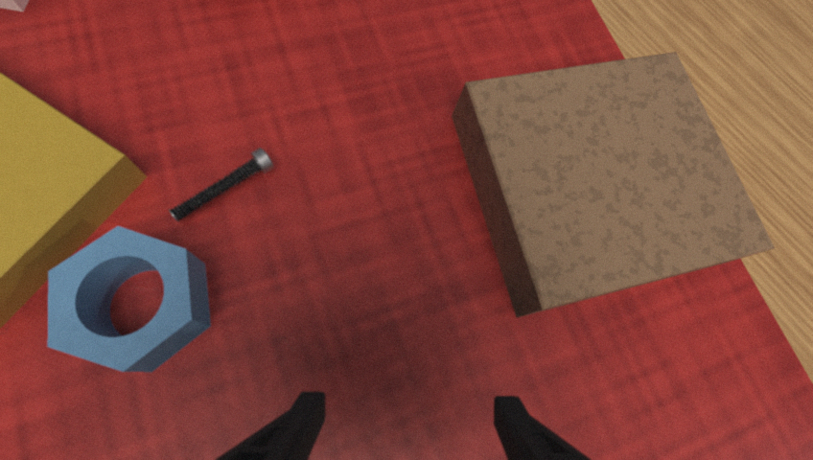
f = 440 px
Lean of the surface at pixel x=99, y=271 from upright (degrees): 0
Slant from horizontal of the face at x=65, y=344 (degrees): 0
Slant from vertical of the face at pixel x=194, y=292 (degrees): 1
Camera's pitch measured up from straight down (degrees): 19
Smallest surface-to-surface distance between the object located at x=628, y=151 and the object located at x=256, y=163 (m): 0.08
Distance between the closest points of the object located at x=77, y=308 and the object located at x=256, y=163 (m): 0.01
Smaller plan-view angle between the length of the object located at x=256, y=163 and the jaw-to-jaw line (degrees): 41
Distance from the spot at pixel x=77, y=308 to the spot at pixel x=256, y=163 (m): 0.07
